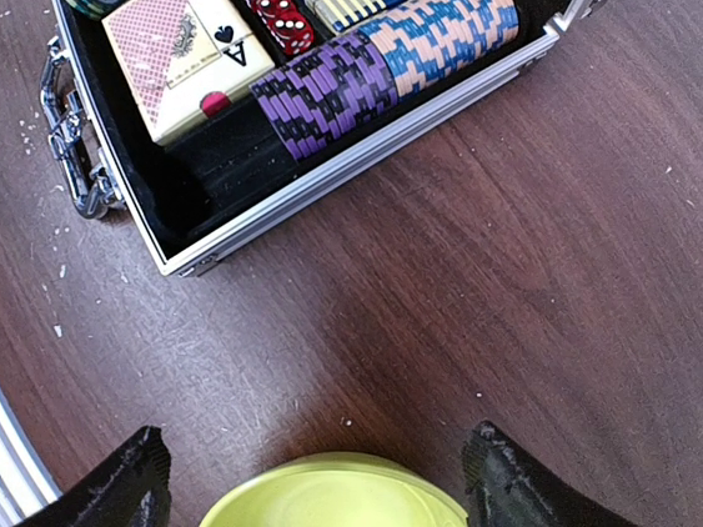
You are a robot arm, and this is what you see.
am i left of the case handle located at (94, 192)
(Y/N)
N
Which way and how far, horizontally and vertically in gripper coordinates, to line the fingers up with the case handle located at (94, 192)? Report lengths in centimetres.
left: 10.3 / up: 2.8
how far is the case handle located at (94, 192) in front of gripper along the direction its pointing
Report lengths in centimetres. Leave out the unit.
10.9
